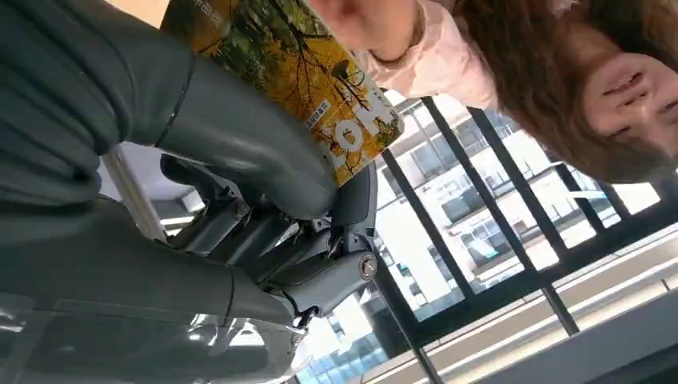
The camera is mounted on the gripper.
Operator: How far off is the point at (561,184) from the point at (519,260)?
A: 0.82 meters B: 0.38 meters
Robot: A
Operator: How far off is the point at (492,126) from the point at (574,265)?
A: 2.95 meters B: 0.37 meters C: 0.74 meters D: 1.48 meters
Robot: D
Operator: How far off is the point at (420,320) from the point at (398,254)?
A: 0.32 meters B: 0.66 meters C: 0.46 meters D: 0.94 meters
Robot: B
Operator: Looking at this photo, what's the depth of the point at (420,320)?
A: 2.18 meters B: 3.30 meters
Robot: B
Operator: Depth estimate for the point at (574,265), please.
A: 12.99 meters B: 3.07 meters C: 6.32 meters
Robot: B
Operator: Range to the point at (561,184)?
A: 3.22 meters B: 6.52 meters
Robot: A
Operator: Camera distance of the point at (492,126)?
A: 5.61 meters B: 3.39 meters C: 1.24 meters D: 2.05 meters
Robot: B
